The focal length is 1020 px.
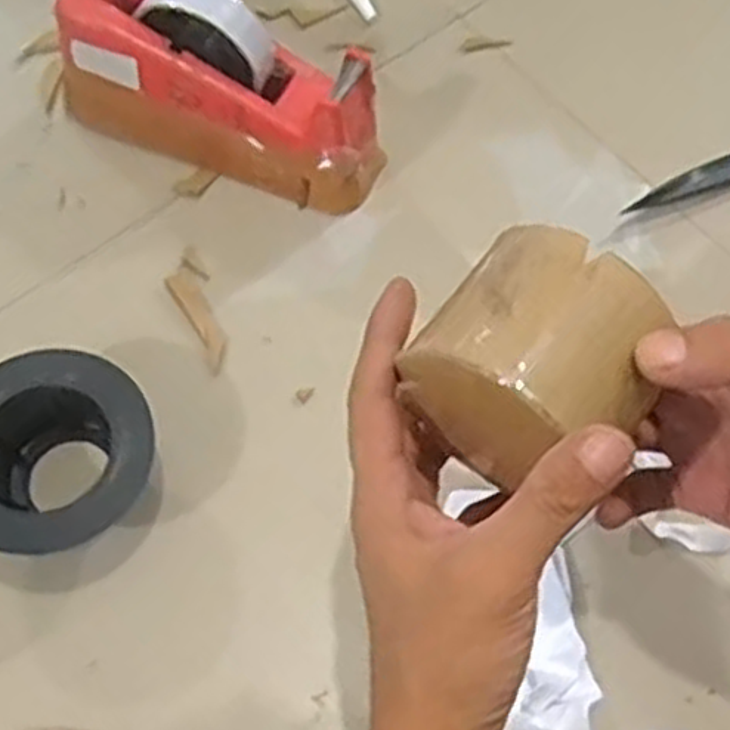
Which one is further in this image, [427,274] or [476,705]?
[427,274]

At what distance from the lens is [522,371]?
33.3 cm

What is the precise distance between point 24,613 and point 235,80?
0.322 meters

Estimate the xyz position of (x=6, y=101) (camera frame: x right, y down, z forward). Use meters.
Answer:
(-0.240, -0.177, 0.692)

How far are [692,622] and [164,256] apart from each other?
0.373 meters

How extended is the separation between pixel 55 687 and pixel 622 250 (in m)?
0.407

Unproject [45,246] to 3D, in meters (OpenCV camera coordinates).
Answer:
(-0.200, -0.074, 0.642)

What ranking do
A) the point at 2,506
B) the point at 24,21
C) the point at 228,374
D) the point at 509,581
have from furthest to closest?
the point at 24,21, the point at 228,374, the point at 2,506, the point at 509,581

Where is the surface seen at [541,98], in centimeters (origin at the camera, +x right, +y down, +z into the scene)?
(11.7, -17.7, 67.7)

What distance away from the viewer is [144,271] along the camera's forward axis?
629 mm

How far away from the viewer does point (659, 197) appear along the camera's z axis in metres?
0.635

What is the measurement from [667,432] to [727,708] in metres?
0.184

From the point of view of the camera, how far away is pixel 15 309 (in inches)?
24.56

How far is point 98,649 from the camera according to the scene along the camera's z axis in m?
0.530

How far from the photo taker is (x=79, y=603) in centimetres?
54.0

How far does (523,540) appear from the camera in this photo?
0.324 m

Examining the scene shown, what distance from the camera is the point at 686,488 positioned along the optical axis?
419mm

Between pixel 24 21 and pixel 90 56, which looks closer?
pixel 90 56

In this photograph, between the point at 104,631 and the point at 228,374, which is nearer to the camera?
the point at 104,631

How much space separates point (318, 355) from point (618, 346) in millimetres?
285

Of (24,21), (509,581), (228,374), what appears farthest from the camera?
(24,21)

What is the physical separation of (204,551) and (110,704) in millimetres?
89

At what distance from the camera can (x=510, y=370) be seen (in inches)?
13.14
